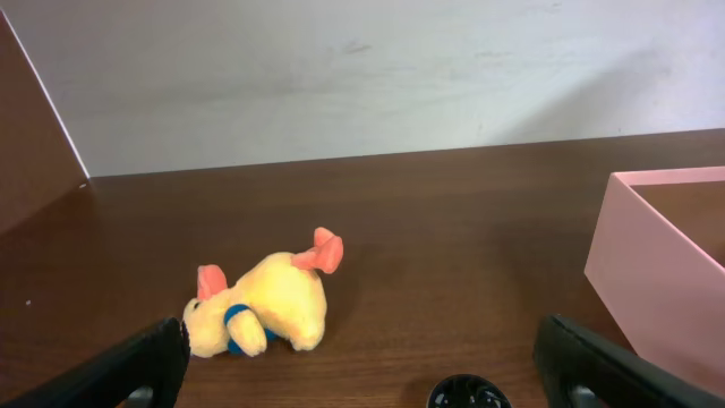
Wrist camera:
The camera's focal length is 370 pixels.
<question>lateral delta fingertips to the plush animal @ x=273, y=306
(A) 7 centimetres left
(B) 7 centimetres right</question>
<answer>(A) 7 centimetres left</answer>
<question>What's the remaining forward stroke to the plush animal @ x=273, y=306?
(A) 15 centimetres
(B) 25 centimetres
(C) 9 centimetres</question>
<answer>(A) 15 centimetres</answer>
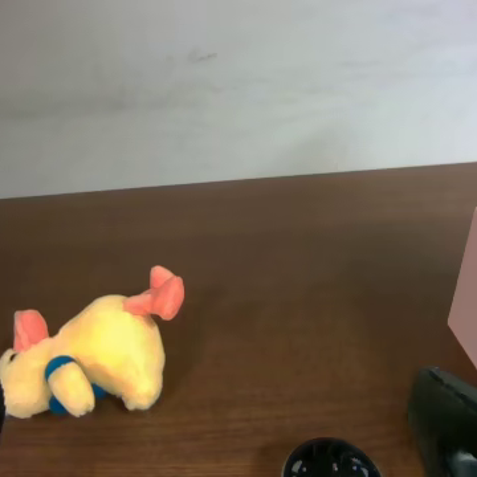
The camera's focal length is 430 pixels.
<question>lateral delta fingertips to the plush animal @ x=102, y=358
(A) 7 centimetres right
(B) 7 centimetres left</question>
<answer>(B) 7 centimetres left</answer>
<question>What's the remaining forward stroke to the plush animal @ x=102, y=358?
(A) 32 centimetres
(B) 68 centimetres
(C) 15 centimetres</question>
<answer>(C) 15 centimetres</answer>
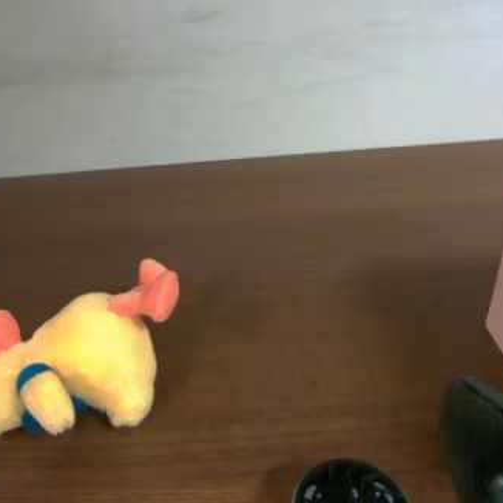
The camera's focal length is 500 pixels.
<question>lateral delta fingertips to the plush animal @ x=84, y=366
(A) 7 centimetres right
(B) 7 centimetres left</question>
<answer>(B) 7 centimetres left</answer>
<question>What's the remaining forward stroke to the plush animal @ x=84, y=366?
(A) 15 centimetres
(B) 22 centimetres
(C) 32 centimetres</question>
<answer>(A) 15 centimetres</answer>
